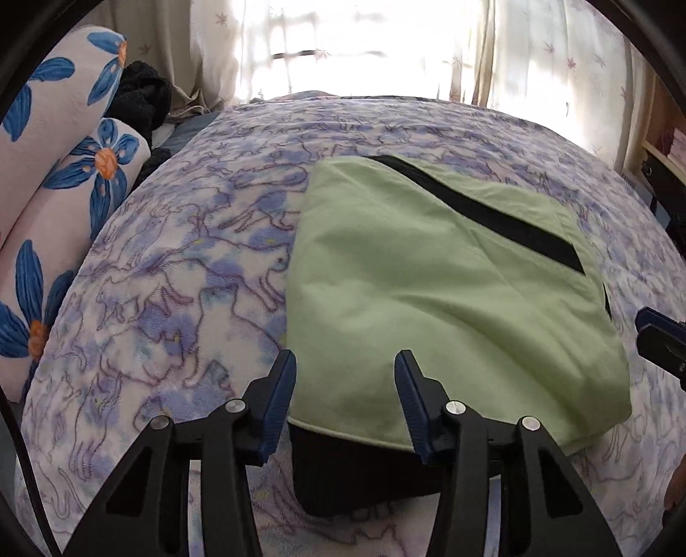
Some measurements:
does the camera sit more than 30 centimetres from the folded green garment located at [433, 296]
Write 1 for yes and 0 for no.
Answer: 0
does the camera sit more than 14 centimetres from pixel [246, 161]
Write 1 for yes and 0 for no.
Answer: 1
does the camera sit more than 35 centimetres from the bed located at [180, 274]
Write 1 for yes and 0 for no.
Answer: 0
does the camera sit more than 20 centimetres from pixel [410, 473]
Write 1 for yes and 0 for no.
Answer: 0
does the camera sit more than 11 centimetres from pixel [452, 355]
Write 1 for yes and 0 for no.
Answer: 1
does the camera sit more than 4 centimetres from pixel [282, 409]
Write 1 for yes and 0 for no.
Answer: 1
